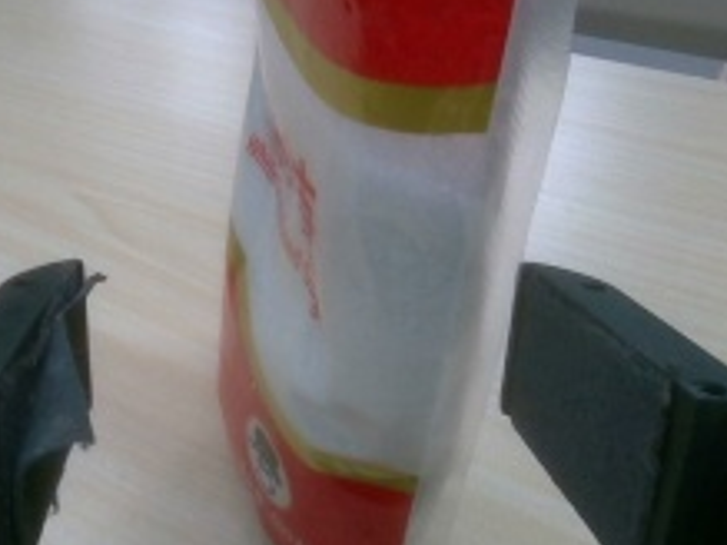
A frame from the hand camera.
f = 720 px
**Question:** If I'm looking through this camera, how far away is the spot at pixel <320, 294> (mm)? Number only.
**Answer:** 126

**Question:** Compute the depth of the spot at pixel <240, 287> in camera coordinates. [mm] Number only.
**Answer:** 170

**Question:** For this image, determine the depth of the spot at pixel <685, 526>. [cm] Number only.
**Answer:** 7.6

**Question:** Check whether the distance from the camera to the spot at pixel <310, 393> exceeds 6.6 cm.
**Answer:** Yes.

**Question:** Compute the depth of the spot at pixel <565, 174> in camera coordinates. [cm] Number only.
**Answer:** 38.0

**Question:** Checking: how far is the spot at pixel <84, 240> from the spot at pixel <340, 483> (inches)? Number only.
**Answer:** 7.6

